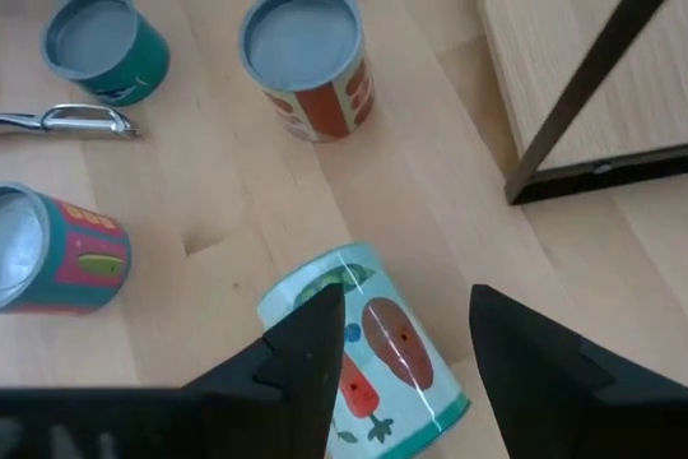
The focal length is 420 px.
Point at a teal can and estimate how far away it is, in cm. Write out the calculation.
Position in the image: (47, 247)
Endpoints: (49, 196), (49, 313)
Size in the image = 313 − 196 = 117 px
True size ≈ 5.9 cm
Depth = focal length × true size ÷ size in the image = 420 × 5.9 ÷ 117 = 21.2 cm
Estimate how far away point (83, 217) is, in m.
0.220
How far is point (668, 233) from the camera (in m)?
0.218
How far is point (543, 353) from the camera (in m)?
0.067
